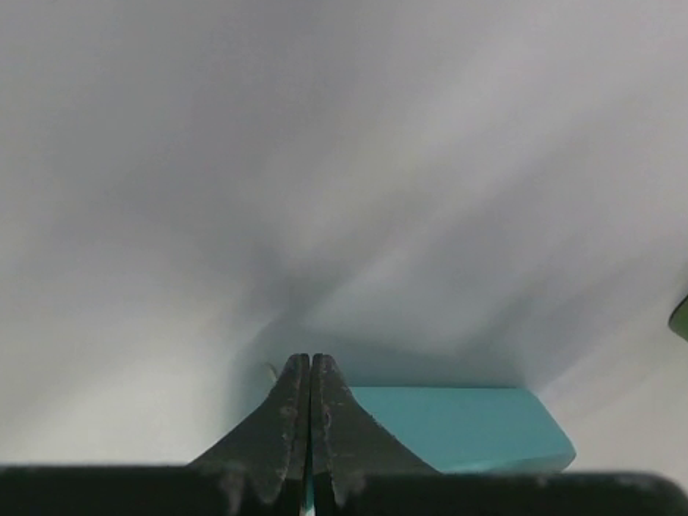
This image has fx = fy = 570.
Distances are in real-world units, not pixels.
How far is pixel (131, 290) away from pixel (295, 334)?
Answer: The distance is about 5.1 centimetres.
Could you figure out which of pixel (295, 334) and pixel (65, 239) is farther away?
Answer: It would be pixel (295, 334).
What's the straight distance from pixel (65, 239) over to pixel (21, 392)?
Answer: Roughly 4.8 centimetres in a straight line.
